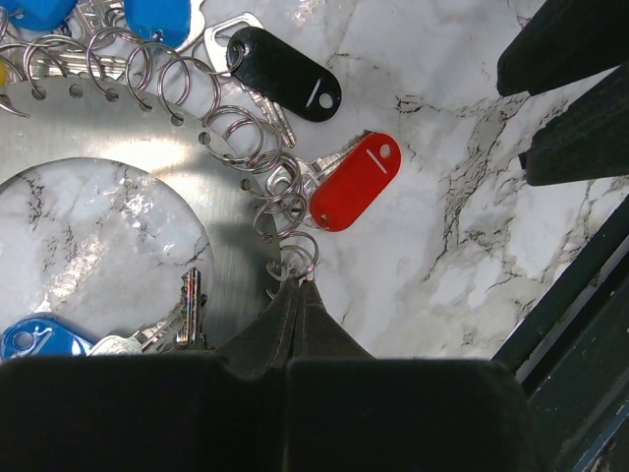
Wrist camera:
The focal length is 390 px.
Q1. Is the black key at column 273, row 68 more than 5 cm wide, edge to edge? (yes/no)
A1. no

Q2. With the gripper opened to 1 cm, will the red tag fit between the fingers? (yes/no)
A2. no

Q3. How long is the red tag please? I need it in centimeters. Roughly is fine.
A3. approx. 5 cm

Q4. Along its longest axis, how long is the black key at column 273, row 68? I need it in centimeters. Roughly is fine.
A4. approx. 5 cm

